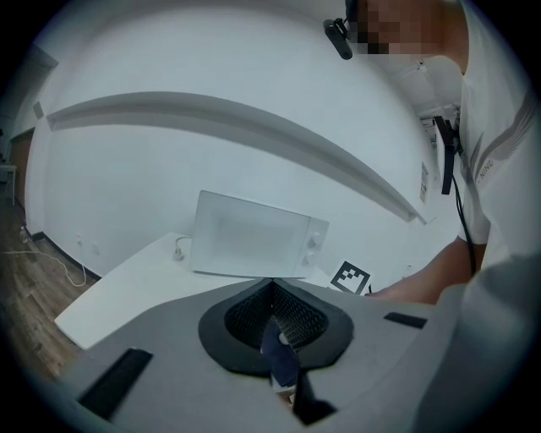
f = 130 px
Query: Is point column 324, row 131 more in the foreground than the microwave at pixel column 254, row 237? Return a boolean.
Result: False
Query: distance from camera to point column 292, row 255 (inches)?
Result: About 17 inches
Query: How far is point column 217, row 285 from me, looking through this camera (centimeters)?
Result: About 34 centimeters
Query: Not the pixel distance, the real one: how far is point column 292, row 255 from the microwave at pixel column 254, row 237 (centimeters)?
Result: About 16 centimeters
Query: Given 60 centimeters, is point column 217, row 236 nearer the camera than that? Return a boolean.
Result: True
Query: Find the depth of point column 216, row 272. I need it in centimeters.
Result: About 37 centimeters
